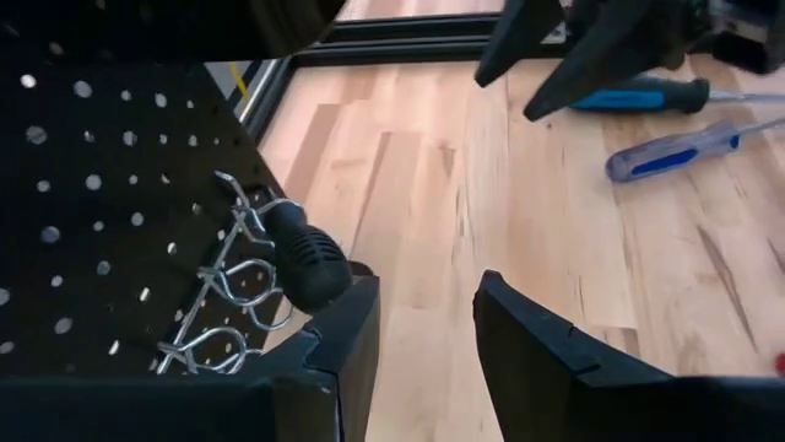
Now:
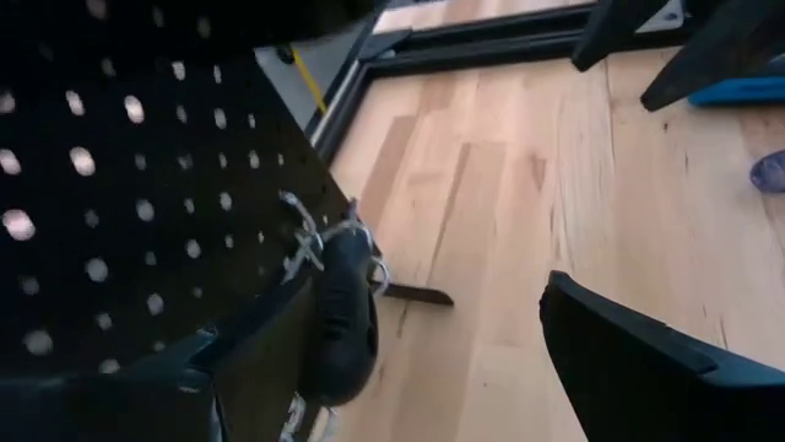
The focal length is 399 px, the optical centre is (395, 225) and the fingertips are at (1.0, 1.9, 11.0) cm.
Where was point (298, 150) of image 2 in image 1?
[234, 132]
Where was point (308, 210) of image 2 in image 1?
[242, 187]
